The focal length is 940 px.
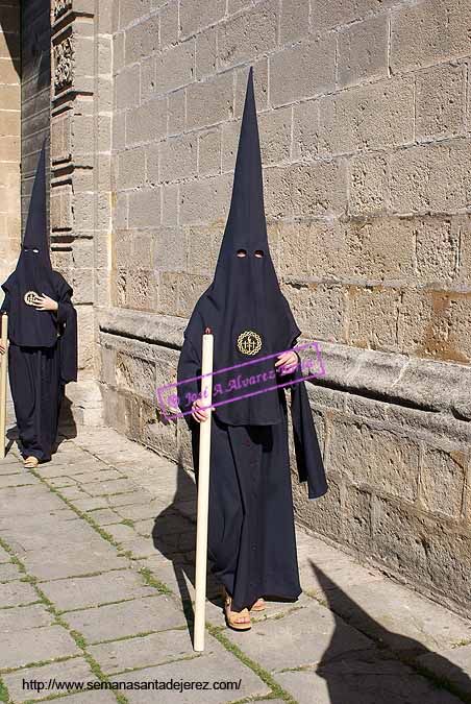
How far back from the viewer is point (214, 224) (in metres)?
7.12

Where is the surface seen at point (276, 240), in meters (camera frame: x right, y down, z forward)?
(0.27, -0.74, 6.19)

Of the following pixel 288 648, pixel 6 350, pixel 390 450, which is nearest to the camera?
pixel 288 648

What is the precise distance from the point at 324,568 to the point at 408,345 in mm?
1323

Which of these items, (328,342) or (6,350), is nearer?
(328,342)

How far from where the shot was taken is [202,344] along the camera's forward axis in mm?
4168

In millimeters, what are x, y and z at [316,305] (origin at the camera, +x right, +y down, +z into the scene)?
(503, -292, 5832)

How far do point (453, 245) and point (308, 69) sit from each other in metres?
1.77

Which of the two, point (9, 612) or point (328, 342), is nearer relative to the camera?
point (9, 612)

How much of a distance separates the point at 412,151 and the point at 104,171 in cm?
458

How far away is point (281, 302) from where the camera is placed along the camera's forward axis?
4496 mm

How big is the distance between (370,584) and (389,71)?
2776 millimetres

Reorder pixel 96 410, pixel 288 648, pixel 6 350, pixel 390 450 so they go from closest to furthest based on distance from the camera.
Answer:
pixel 288 648 → pixel 390 450 → pixel 6 350 → pixel 96 410

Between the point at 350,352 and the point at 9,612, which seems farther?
the point at 350,352

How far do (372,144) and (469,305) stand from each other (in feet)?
3.94

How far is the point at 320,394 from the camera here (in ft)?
18.3

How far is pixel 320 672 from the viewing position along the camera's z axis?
396cm

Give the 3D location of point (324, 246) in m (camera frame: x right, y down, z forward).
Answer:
(0.55, -0.65, 5.74)

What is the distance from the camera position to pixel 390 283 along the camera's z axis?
5.19 m

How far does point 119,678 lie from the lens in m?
3.89

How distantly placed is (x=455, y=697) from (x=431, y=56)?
3.09 metres

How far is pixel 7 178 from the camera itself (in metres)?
13.2

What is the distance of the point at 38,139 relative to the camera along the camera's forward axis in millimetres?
12047
